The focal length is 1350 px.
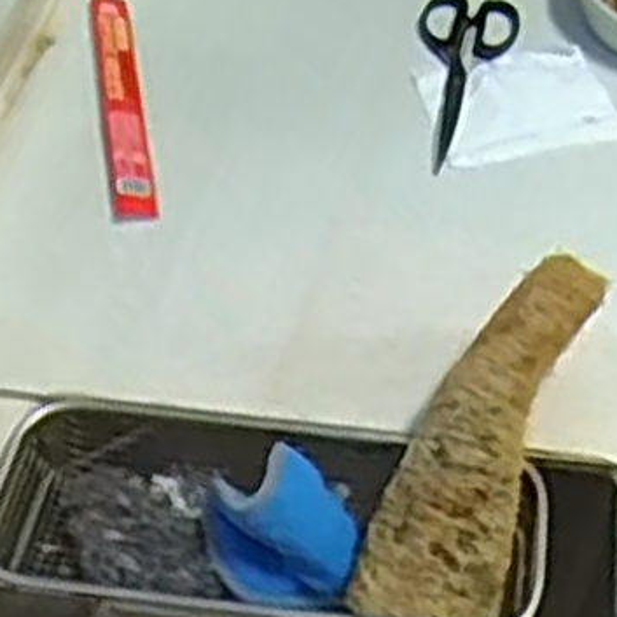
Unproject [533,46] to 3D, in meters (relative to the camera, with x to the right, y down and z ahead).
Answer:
(0.167, -0.195, 0.987)

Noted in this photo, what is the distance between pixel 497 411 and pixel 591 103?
0.327 metres

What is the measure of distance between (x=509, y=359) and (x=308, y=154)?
0.271 meters

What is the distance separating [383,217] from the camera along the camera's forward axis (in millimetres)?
892

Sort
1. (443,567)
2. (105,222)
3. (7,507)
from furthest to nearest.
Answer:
(105,222) > (7,507) > (443,567)

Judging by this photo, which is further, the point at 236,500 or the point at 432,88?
the point at 432,88

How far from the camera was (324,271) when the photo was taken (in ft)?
2.840

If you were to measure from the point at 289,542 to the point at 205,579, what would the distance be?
0.054 metres

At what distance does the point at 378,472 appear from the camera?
0.775 m

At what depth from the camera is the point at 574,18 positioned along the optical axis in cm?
98.0

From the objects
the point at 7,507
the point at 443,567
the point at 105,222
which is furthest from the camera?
the point at 105,222

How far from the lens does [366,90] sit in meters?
0.973

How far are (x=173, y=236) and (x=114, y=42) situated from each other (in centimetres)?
18.9

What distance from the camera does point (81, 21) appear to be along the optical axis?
1.003 metres

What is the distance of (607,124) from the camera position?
3.097 ft

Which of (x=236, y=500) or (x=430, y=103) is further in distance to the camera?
(x=430, y=103)

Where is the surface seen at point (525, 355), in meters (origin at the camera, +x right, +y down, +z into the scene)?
(0.119, 0.026, 0.737)

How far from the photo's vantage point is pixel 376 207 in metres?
0.897

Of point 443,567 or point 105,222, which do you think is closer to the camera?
point 443,567

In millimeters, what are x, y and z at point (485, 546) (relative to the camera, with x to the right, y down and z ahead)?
(92, 124, 710)

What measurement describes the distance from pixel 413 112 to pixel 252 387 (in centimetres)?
26.3

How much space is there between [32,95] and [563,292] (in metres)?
0.429

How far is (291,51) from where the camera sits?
3.268 feet
